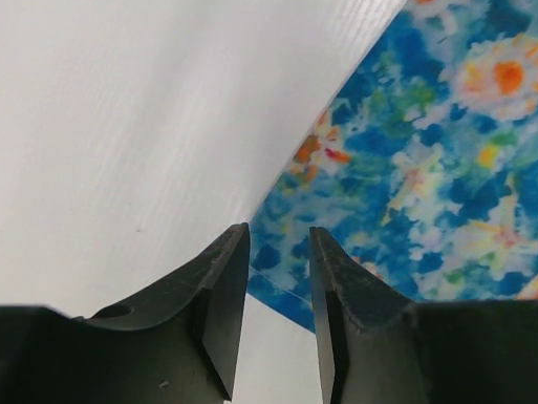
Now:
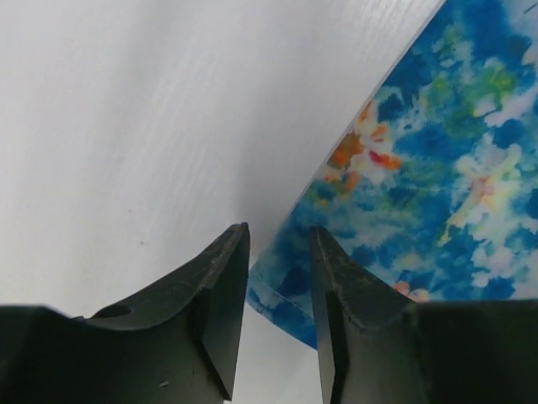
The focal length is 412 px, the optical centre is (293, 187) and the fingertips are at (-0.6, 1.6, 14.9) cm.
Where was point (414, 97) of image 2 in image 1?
[359, 105]
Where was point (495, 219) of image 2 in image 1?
[425, 204]
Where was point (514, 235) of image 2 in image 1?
[441, 216]
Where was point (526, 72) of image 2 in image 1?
[442, 88]
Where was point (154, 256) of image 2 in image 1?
[148, 242]
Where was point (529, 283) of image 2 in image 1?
[453, 256]
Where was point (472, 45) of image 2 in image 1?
[401, 67]
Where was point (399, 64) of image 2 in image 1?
[347, 81]
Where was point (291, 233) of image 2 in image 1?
[263, 217]
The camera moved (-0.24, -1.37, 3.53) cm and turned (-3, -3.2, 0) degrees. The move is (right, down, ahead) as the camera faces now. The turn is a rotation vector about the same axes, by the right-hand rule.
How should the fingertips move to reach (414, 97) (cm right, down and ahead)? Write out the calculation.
Same point in image 1: (359, 105)
Lens distortion: small
Corrected for the turn = (359, 105) rotated by (3, 3.2, 0) degrees = (384, 81)
Disparity in x = 384 - 414 = -30 px
Pixels from centre = 384 - 293 = 91 px
Depth = (focal length * move right - pixels from centre * move ahead) / disparity = (412 * (-0.24) - 91 * 3.53) / (-30) = (-98.88 - 321.23) / (-30) = -420.11 / (-30) = 14.0 cm
Right of the camera = (x - centre x) * depth / focal length = (414 - 293) * 14.0 / 412 = 4.1 cm
Down from the camera = (y - centre y) * depth / focal length = (97 - 187) * 14.0 / 412 = -3.1 cm
From the fingertips = (right, down, depth) - fingertips = (4.1, -3.1, 14.0) - (-0.6, 1.6, 14.9) = (4.7, -4.7, -0.9) cm
Between the fingers? no
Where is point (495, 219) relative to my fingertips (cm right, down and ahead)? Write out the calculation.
Same point in image 1: (425, 204)
Lens distortion: small
Corrected for the turn = (425, 204) rotated by (3, 3.2, 0) degrees = (451, 183)
Disparity in x = 451 - 495 = -44 px
Pixels from centre = 451 - 293 = 158 px
Depth = (focal length * move right - pixels from centre * move ahead) / disparity = (412 * (-0.24) - 158 * 3.53) / (-44) = (-98.88 - 557.74) / (-44) = -656.62 / (-44) = 14.9 cm
Right of the camera = (x - centre x) * depth / focal length = (495 - 293) * 14.9 / 412 = 7.3 cm
Down from the camera = (y - centre y) * depth / focal length = (219 - 187) * 14.9 / 412 = 1.2 cm
From the fingertips = (right, down, depth) - fingertips = (7.3, 1.2, 14.9) - (-0.6, 1.6, 14.9) = (7.9, -0.4, 0.0) cm
Between the fingers? no
